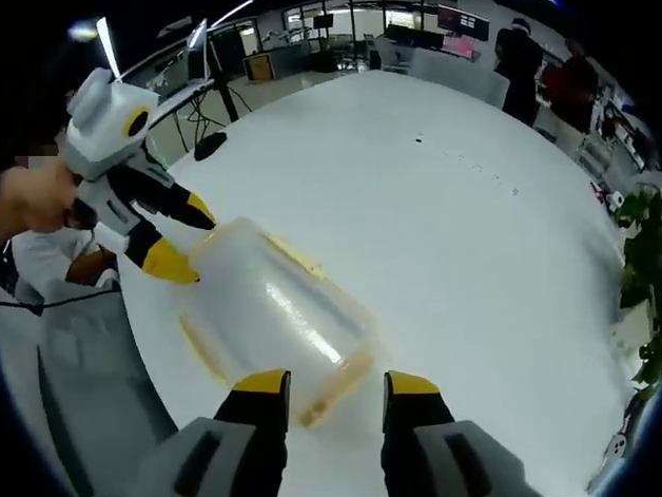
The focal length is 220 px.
**Question:** Please report the distance between the lens and point column 316, row 340.
A. 88.9 cm B. 42.4 cm C. 20.3 cm
**Answer:** C.

**Question:** Which is the far one, the container seen at column 274, row 306 or the dark mouse seen at column 210, row 146?
A. the container B. the dark mouse
**Answer:** B.

**Question:** What depth would a depth sensor at the camera report for point column 226, row 178?
A. 36.9 cm B. 76.0 cm
**Answer:** A.

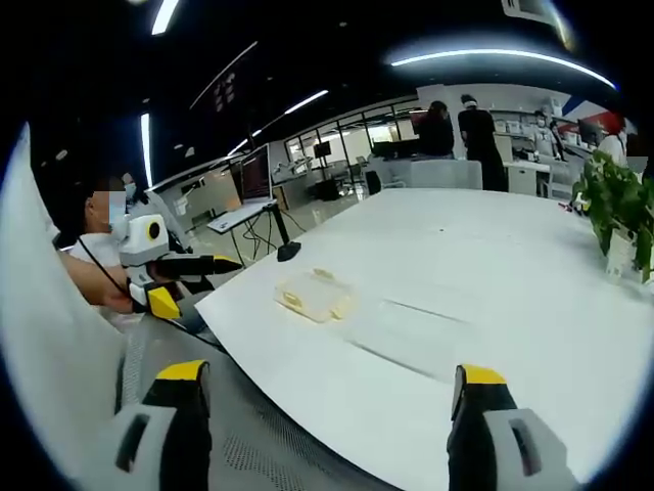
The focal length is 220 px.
**Question:** Please report the distance between the lens and point column 165, row 252.
A. 12.0 cm B. 5.7 cm C. 25.6 cm D. 2.7 cm
**Answer:** C.

**Question:** Which is the far one, point column 450, row 369 or the container seen at column 314, row 294?
A. point column 450, row 369 B. the container seen at column 314, row 294
**Answer:** B.

**Question:** What depth would a depth sensor at the camera report for point column 383, row 105?
A. 775.6 cm B. 390.1 cm
**Answer:** B.

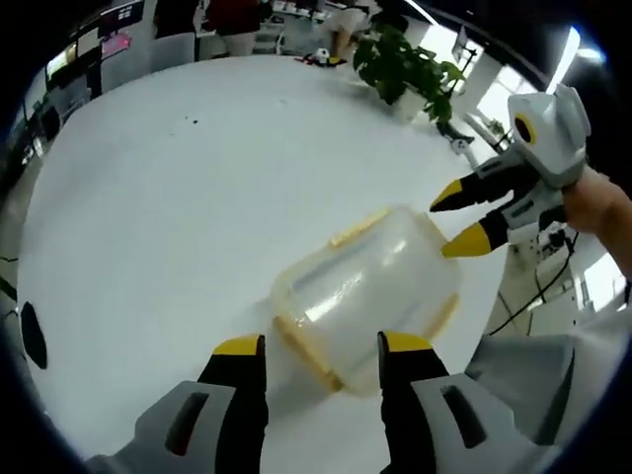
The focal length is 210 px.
**Question:** Please report the distance between the lens and point column 304, row 246.
A. 3.8 cm B. 7.0 cm C. 12.9 cm D. 23.5 cm
**Answer:** D.

**Question:** Which is the far one, point column 476, row 309 or the white table seen at column 147, row 197?
A. the white table seen at column 147, row 197 B. point column 476, row 309
**Answer:** B.

**Question:** What depth would a depth sensor at the camera report for point column 263, row 206?
A. 7.2 cm B. 24.6 cm C. 45.3 cm D. 13.3 cm
**Answer:** B.

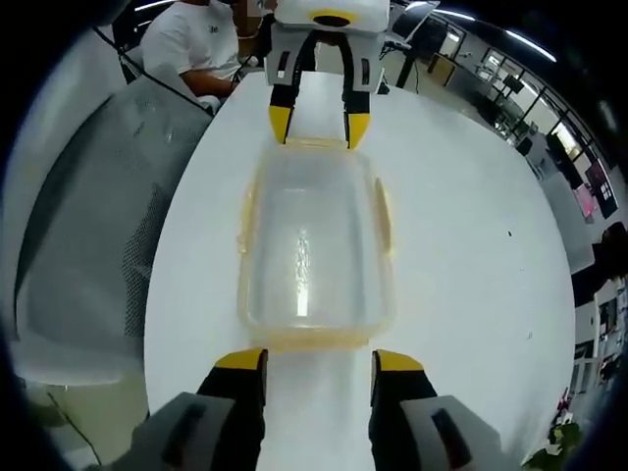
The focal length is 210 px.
**Question:** Please report the distance between the lens and the container seen at column 309, row 245.
A. 67.3 cm B. 13.1 cm C. 22.5 cm D. 38.9 cm
**Answer:** C.

**Question:** Which is the far one, point column 321, row 401 or point column 180, row 162?
A. point column 180, row 162 B. point column 321, row 401
**Answer:** A.

**Question:** What depth would a depth sensor at the camera report for point column 159, row 135?
A. 35.2 cm B. 21.5 cm C. 57.4 cm
**Answer:** B.

